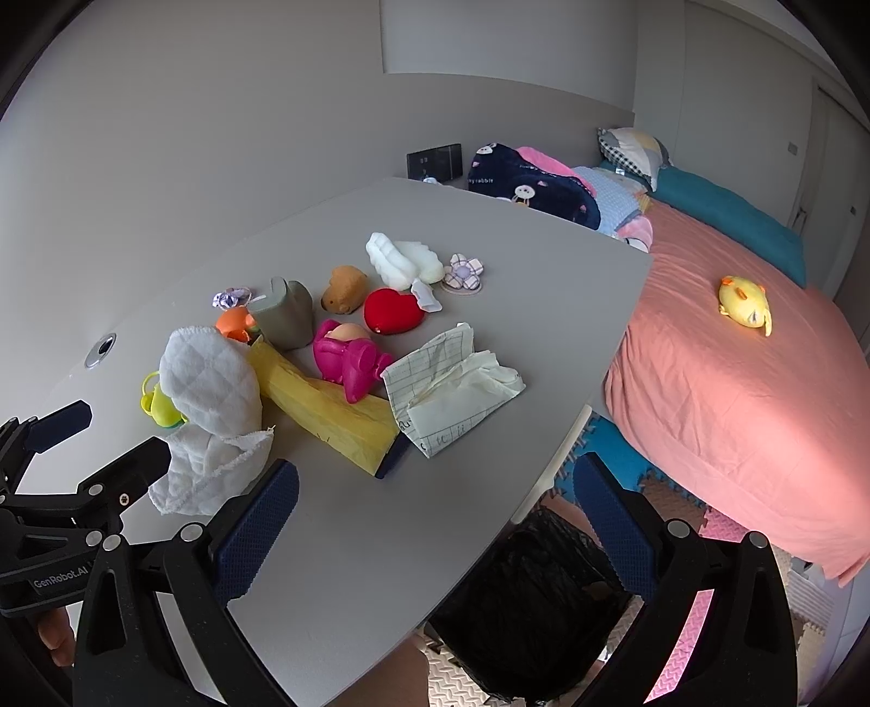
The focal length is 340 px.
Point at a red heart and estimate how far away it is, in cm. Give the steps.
Pixel: (387, 312)
Opposite edges: (364, 311), (422, 311)
Size in pixels = 422 - 364 = 58 px
True size ≈ 4.5 cm
Depth = focal length × true size / size in pixels = 340 × 4.5 / 58 = 26.4 cm
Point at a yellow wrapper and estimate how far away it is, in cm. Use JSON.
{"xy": [360, 430], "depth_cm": 18.8}
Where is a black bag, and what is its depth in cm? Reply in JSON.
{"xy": [536, 609], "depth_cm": 63.6}
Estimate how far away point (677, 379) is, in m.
0.677
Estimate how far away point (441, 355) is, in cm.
20.5
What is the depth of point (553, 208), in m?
0.569
